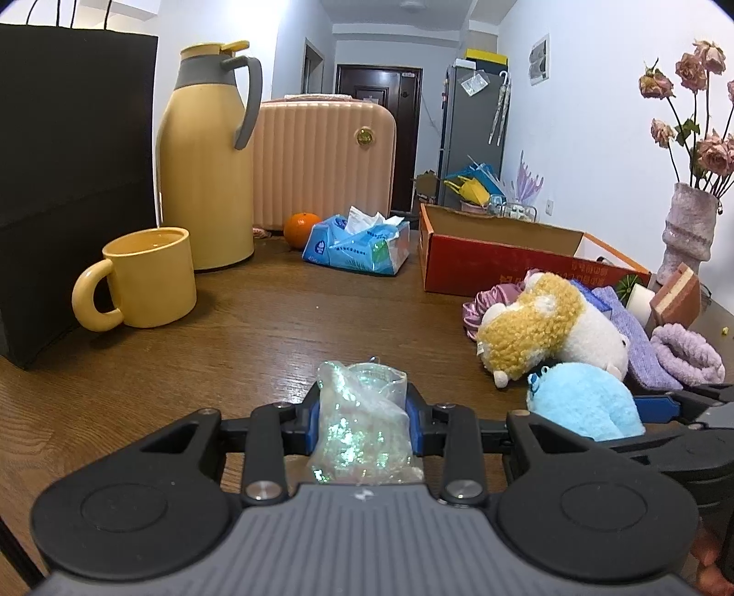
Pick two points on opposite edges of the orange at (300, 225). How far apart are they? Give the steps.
Actual size ≈ 5.7 cm
Edges: (289, 244), (308, 213)
Apparent size = sqrt((308 - 289)^2 + (244 - 213)^2) = 36 px
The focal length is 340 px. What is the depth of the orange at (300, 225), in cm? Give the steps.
Depth = focal length * actual size / apparent size = 340 * 5.7 / 36 = 53.8 cm
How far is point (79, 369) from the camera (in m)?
0.215
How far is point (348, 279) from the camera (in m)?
0.426
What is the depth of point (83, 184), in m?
0.248
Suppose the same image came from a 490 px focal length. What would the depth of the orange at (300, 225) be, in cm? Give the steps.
Depth = focal length * actual size / apparent size = 490 * 5.7 / 36 = 77.6 cm
